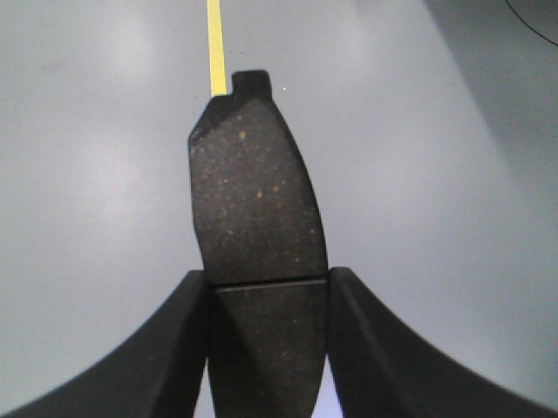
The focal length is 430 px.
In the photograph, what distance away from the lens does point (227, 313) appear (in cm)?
11.2

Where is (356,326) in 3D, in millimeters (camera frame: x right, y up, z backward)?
(18, -29, -91)

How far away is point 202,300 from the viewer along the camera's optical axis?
0.346ft

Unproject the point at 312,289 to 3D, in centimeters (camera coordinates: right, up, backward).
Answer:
(1.1, -2.6, -11.2)

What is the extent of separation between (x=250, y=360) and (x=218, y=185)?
0.048m

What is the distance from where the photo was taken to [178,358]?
8.0cm

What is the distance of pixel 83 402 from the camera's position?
0.064 m

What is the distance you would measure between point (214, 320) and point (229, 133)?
0.049 meters

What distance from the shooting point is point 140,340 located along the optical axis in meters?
0.082

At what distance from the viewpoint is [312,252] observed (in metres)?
0.112

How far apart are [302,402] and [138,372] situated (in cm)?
6.0

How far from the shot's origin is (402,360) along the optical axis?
0.074m

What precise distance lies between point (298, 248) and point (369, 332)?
0.107 ft

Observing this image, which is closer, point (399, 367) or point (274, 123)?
point (399, 367)

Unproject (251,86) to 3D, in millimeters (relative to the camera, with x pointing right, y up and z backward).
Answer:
(-5, 28, -119)

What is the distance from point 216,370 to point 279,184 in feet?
0.171

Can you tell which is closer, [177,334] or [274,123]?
[177,334]

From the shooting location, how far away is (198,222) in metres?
0.113

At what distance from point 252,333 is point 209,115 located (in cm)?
5.9

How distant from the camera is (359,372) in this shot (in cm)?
8.5

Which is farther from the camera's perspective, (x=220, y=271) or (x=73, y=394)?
(x=220, y=271)
